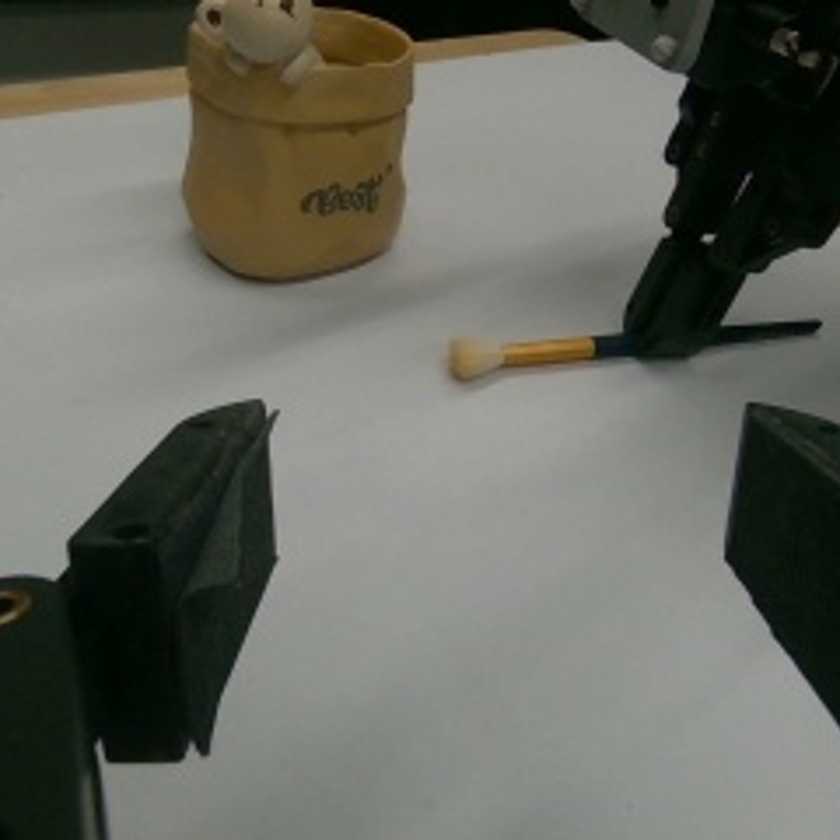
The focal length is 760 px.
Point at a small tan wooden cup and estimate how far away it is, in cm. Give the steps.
Location: (292, 173)
Opposite edges: (192, 138), (402, 148)
Apparent span = √((402 - 192)² + (148 - 138)²) = 210 px
Real span ≈ 7.4 cm
Depth = focal length · real span / apparent span = 760 · 7.4 / 210 = 26.8 cm
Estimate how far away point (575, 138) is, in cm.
44.9
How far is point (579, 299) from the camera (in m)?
0.308
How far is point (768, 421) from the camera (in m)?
0.093
